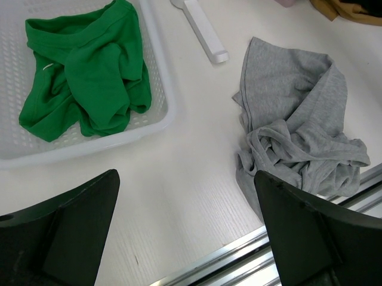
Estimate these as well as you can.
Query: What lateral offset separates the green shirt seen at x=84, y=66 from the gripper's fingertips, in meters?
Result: Left: 0.166 m
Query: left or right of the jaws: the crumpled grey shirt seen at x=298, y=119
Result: Right
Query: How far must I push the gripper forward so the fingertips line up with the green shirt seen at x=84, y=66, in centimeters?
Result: ~24.2 cm
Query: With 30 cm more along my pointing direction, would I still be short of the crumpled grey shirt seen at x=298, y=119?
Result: No
